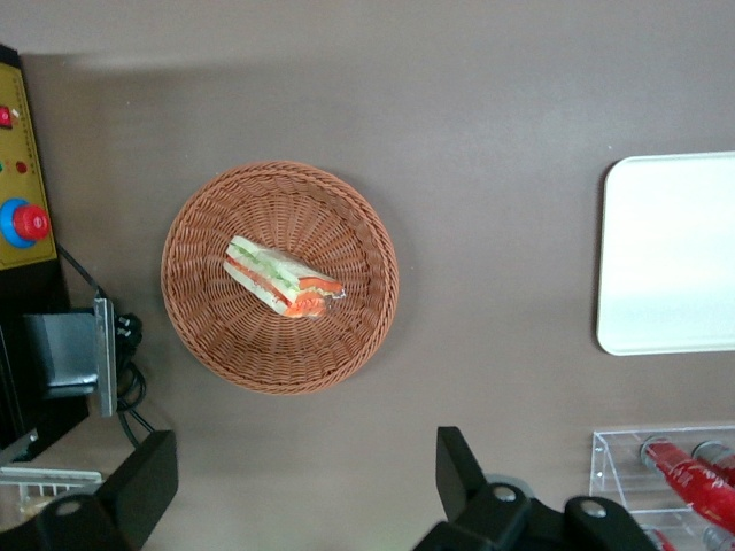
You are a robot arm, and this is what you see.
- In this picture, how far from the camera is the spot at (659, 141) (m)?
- About 0.567 m.
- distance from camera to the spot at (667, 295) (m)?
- Approximately 0.602 m.
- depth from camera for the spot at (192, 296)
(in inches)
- Roughly 22.9 in.
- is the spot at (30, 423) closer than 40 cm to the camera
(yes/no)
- No.
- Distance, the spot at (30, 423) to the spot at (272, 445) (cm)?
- They're about 30.2 cm apart.
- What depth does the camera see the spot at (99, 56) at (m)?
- It's 0.555 m away.
